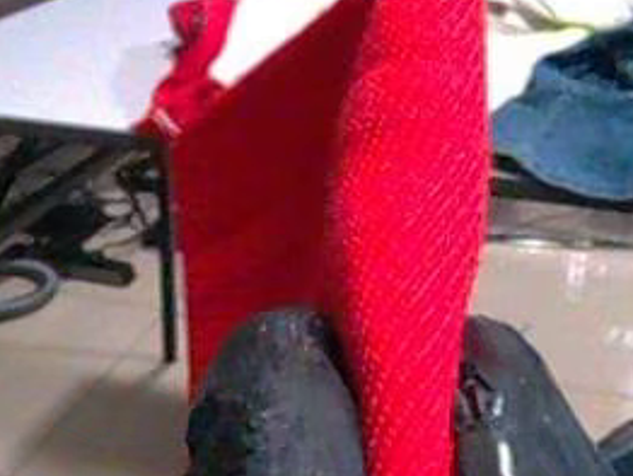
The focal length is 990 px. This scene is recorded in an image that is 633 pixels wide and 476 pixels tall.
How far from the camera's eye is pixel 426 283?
0.075 m

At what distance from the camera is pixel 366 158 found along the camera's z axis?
0.080 m

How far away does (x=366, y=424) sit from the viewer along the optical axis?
6.9cm

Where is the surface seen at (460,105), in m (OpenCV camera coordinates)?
(0.012, -0.011, 0.084)

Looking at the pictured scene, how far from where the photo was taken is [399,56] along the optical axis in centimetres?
8.6

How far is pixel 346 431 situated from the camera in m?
0.067

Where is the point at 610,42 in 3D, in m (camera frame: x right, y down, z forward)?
(0.249, -0.166, 0.843)

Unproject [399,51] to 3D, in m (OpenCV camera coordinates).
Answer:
(0.007, -0.016, 0.086)

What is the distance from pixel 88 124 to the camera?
0.888 metres

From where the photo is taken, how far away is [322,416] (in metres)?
0.066

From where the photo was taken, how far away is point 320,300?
79 millimetres

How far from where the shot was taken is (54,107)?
92.4 centimetres
